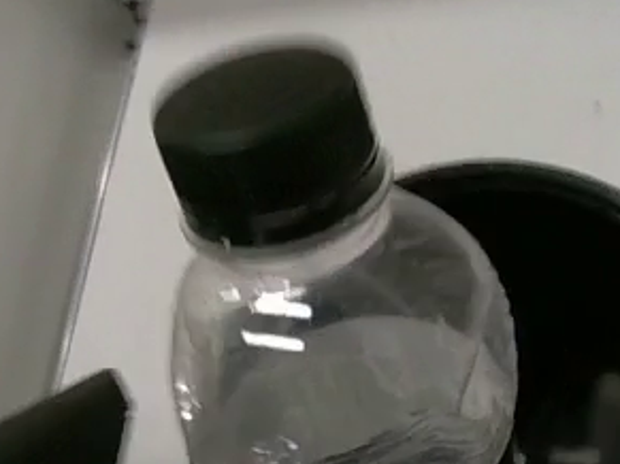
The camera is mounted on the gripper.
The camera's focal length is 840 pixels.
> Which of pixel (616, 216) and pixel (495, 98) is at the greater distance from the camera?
pixel (495, 98)
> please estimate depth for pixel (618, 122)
54.4 centimetres
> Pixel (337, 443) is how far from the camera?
16.4 centimetres
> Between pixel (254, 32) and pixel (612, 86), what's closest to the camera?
pixel (612, 86)
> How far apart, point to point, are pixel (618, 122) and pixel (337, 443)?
44.4 centimetres
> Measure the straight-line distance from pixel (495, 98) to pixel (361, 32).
14.8 centimetres
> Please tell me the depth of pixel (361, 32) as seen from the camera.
70.3 centimetres
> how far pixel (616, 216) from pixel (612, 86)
32.6 centimetres
